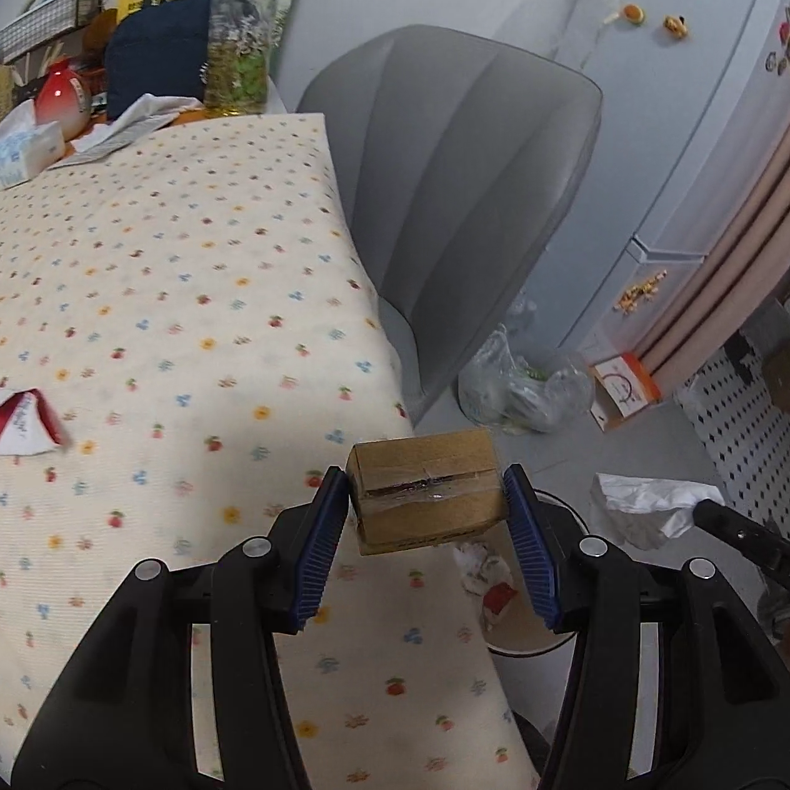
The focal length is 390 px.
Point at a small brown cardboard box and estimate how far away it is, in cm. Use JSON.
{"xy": [435, 489], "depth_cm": 11.1}
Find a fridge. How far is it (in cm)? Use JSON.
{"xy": [699, 111], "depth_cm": 49.6}
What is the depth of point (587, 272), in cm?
93.3
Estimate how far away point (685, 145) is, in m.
0.564
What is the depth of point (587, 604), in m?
0.062
